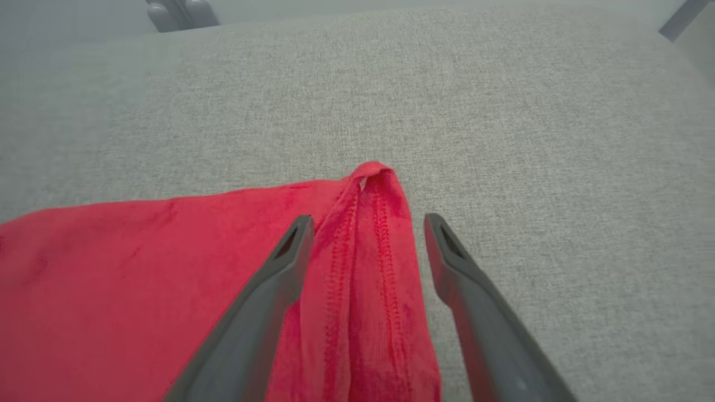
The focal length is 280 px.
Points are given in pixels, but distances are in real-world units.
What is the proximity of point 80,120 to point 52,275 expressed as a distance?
0.343 feet

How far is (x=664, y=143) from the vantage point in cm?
15.7

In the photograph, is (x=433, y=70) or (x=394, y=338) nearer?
(x=394, y=338)

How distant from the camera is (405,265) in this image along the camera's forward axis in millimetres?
127

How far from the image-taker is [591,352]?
114 millimetres

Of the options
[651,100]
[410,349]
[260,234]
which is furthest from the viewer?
[651,100]

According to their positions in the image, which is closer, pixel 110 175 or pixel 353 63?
pixel 110 175

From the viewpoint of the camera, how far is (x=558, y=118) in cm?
16.4

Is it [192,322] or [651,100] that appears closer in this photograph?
[192,322]

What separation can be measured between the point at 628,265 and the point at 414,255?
104 millimetres

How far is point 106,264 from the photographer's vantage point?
12.6cm

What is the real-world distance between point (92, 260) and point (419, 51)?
0.731 feet

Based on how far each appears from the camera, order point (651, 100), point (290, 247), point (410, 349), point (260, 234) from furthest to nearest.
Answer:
point (651, 100) → point (260, 234) → point (410, 349) → point (290, 247)

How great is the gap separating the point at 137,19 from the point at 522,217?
2.177 ft

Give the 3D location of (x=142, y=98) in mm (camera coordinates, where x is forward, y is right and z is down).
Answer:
(176, -140, -67)

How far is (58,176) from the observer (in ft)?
0.498

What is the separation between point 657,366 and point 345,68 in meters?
0.222

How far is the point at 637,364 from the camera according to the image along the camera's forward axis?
112 millimetres

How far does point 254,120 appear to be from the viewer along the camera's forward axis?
0.542ft

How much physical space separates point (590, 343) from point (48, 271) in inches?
9.76

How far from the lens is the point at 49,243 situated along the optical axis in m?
0.126

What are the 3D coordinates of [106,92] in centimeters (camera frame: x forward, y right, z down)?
(18.0, -17.0, -7.4)

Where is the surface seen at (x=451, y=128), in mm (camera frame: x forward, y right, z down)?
(161, 55, -42)
